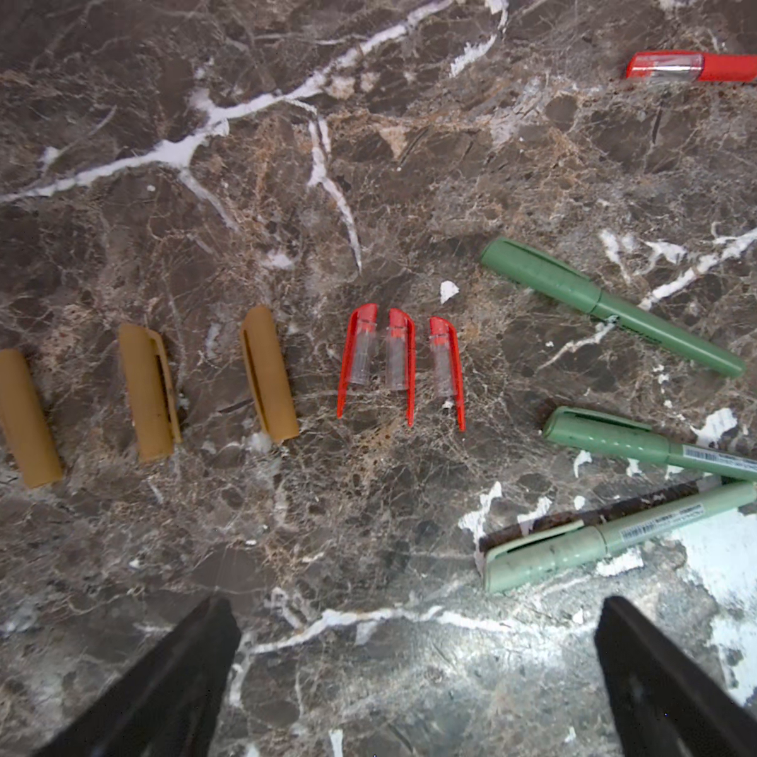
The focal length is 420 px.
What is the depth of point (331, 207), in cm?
20.6
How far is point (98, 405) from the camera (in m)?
0.198
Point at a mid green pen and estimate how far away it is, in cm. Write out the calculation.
Position in the image: (513, 258)
Endpoints: (486, 247), (744, 365)
Apparent size = sqrt((744 - 486)**2 + (365 - 247)**2) = 284 px
True size ~ 13.6 cm
Distance from the camera = focal length * true size / apparent size = 420 * 13.6 / 284 = 20.1 cm
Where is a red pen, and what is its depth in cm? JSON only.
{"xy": [657, 64], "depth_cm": 20.9}
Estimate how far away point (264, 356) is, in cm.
19.2
